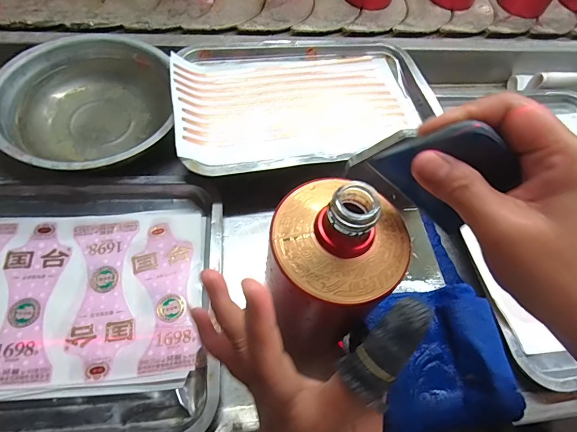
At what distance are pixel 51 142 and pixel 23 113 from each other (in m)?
0.04

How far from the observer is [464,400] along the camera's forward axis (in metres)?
0.32

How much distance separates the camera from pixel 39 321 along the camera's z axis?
33.8cm

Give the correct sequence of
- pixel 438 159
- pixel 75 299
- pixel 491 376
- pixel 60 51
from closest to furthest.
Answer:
pixel 438 159 → pixel 491 376 → pixel 75 299 → pixel 60 51

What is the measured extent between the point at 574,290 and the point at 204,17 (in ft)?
1.77

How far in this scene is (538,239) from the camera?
7.00 inches

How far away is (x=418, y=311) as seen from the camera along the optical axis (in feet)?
0.61

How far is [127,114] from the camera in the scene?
0.46 meters

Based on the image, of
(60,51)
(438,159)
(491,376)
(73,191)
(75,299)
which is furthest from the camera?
(60,51)

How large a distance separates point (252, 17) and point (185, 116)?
0.24 metres

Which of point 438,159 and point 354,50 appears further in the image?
point 354,50

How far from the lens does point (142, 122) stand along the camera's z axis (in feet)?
1.49

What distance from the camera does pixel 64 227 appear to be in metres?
0.38

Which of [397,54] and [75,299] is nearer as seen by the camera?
[75,299]

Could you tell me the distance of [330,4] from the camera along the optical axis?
1.907 ft

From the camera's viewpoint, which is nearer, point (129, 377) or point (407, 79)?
point (129, 377)

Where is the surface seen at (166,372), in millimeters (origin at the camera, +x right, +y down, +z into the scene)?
(-105, 135, 320)

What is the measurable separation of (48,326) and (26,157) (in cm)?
16.3

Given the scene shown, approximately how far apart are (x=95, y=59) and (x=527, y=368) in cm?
58.1

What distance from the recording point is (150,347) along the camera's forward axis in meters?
0.33

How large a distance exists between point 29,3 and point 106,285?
434mm

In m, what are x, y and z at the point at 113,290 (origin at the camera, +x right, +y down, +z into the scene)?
(-0.168, 0.072, 0.356)

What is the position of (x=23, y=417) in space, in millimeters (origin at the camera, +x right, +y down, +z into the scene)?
(-214, 163, 300)
